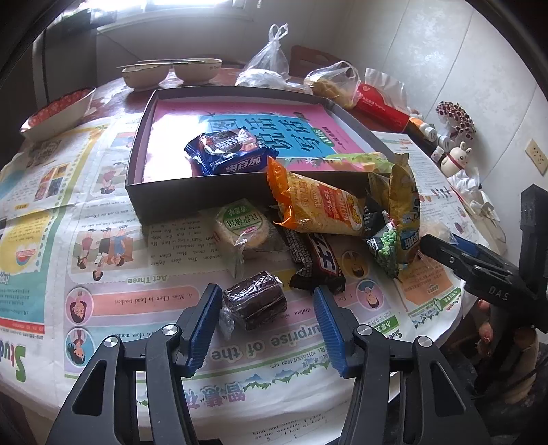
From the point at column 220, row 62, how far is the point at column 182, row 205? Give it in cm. About 41 cm, straight-line.
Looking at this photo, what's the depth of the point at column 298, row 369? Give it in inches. About 4 in from the camera.
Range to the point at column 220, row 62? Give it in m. Close to 0.34 m.
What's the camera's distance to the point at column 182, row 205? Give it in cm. I'd say 14 cm.
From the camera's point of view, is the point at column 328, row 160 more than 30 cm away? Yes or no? No.
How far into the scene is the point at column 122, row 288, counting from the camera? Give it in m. It's roughly 0.11 m from the lens.
